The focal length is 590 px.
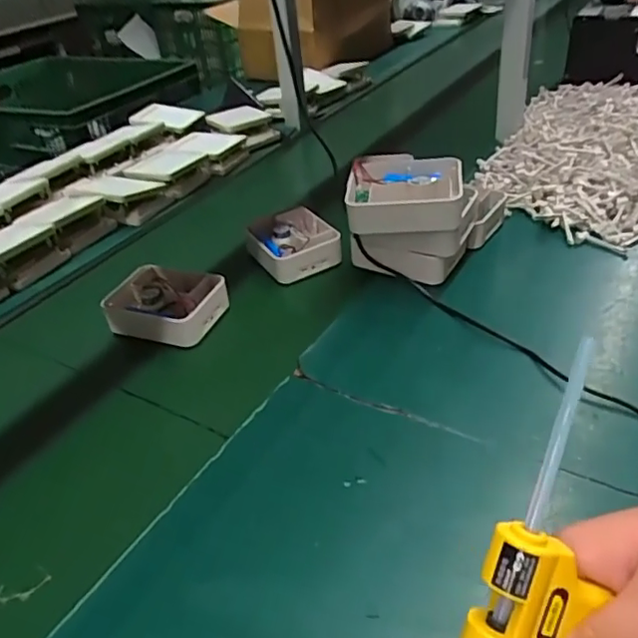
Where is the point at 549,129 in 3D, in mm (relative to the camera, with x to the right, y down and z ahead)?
(387, -318, 983)

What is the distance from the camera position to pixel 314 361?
61.3cm

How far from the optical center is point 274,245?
2.569 ft

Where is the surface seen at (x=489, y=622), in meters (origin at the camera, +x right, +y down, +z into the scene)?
(0.084, 0.149, 0.287)

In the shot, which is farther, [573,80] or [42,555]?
[573,80]

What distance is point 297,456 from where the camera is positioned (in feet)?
1.707

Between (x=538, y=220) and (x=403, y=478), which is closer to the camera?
(x=403, y=478)

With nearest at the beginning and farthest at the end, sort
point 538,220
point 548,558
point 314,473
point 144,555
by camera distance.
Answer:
point 548,558, point 144,555, point 314,473, point 538,220

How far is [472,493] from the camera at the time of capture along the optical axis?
1.561 ft

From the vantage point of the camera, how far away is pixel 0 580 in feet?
1.509

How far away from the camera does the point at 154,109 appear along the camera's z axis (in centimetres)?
134.8

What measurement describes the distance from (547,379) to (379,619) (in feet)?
0.913

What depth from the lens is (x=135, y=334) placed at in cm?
69.5

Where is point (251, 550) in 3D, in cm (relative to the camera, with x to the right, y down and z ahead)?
(-5.2, 18.0, 45.5)

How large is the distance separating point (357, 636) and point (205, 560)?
5.05 inches

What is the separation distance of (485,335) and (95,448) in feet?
1.353

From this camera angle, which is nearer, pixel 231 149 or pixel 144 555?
pixel 144 555

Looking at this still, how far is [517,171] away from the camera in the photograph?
2.922 ft

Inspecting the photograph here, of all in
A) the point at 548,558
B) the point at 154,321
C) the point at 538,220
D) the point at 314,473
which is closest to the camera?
the point at 548,558

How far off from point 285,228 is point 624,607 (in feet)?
2.085

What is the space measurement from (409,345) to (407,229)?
128 mm

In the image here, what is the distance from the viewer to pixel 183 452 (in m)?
0.554

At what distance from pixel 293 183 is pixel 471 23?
118.8cm
